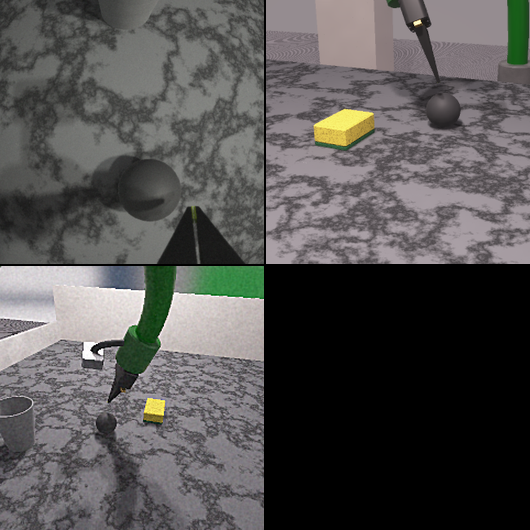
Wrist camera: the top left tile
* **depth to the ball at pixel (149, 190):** 15 centimetres
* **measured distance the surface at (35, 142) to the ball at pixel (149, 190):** 13 centimetres
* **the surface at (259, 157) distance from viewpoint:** 23 centimetres
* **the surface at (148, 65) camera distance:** 23 centimetres
